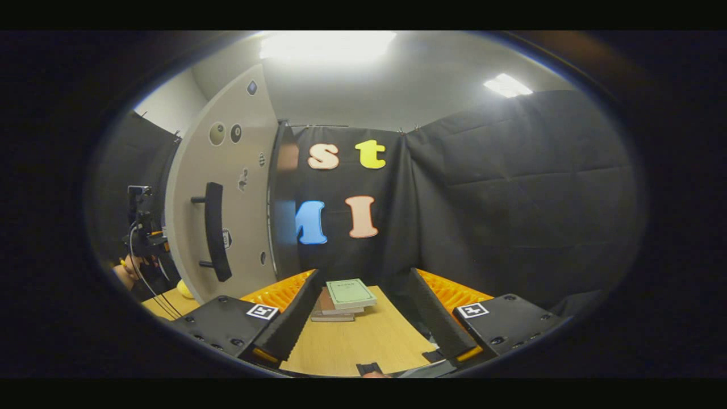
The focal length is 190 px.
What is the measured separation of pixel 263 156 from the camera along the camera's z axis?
0.38m

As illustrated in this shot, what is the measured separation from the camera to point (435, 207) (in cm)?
87.1

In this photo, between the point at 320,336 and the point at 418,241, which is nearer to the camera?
the point at 320,336

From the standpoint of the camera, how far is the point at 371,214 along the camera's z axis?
3.401ft

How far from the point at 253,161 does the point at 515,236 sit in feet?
2.83

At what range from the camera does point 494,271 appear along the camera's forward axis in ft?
1.88

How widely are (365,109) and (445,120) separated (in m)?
0.62

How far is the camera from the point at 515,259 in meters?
0.50

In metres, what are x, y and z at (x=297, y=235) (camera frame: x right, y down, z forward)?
(-0.361, 0.162, 0.925)

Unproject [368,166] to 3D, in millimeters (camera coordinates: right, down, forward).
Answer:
(22, -290, 1069)

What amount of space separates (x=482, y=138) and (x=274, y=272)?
950 mm

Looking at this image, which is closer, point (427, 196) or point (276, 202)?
point (276, 202)

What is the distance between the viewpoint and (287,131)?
1.651 feet

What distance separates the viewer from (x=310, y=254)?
947 millimetres

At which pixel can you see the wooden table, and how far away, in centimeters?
(363, 341), 48.8 centimeters

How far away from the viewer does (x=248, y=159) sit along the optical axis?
11.51 inches

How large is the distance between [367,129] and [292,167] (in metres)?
0.71

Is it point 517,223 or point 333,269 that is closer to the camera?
point 517,223
